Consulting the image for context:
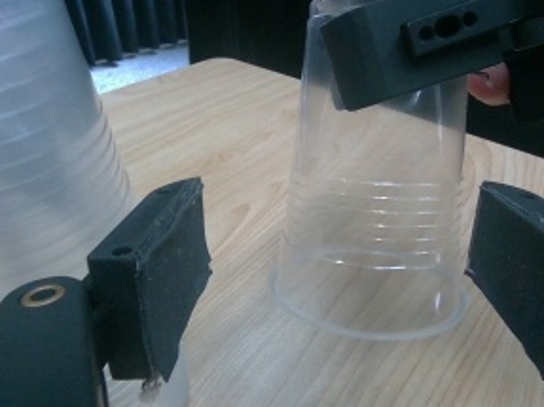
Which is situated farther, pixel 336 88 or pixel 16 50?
pixel 336 88

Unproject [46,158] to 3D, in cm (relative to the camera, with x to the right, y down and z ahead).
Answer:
(-5.0, -1.0, 9.4)

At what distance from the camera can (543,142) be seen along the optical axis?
0.986 m

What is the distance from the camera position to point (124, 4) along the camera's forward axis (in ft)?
6.965

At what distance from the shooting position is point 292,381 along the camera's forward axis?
0.624ft

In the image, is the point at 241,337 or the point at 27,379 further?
the point at 241,337

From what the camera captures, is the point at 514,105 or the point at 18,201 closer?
the point at 18,201

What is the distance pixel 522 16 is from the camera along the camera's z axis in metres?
0.087

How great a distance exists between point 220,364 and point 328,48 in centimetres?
15.4

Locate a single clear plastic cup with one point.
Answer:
(374, 243)

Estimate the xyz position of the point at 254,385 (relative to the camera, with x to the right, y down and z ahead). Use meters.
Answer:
(-0.007, 0.083, 0.189)

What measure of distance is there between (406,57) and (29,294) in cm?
9.1

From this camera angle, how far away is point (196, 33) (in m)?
1.390

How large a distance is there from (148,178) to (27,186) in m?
0.232

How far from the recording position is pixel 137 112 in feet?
1.356

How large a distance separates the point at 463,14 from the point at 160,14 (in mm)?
2511

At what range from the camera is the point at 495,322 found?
21.4 cm

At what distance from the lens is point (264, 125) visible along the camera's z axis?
0.395 m
